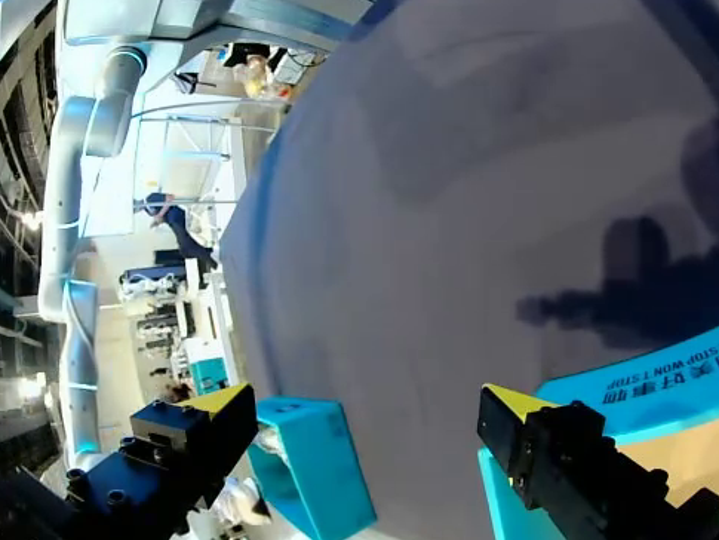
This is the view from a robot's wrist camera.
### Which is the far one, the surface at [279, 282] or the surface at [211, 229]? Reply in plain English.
Comparing the surface at [279, 282] with the surface at [211, 229], the object at greater depth is the surface at [211, 229].

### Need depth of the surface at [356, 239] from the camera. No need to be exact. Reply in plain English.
The range from the camera to the surface at [356, 239] is 501 millimetres.

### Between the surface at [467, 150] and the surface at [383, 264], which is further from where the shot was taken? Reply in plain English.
Ranking the surface at [383, 264] and the surface at [467, 150] by depth, the farther comes out as the surface at [383, 264].

